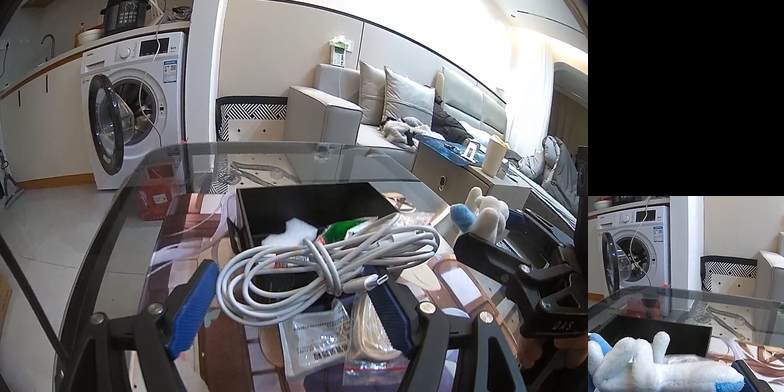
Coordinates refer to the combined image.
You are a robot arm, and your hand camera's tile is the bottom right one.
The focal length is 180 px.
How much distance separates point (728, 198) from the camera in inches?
56.50

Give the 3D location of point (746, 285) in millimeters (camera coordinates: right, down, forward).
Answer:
(580, -88, 1639)

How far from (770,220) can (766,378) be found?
4.980 ft

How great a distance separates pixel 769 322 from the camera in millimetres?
474

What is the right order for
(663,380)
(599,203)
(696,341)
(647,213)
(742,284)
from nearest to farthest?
(663,380) < (696,341) < (647,213) < (599,203) < (742,284)

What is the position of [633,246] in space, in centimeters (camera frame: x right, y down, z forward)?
(-37.8, -35.9, 124.2)

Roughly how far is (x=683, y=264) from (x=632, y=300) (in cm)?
70.1

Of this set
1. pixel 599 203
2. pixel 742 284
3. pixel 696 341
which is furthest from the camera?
pixel 742 284

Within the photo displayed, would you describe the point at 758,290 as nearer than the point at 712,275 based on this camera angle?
Yes

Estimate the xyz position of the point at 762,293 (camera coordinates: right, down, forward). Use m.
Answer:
(0.503, -0.013, 1.100)

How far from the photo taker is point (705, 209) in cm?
153.2

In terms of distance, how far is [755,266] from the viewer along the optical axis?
1549 millimetres

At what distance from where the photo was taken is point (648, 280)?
1.29 meters

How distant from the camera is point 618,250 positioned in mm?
1044

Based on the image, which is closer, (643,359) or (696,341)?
(643,359)

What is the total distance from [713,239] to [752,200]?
1.775ft

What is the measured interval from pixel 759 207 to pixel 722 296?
1.21 metres

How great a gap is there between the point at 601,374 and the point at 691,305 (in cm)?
50.1

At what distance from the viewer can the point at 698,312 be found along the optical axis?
21.05 inches

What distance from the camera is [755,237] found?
4.854 feet

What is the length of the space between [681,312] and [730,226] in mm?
1276

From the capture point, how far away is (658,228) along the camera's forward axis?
113.5 cm

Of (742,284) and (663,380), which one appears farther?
(742,284)
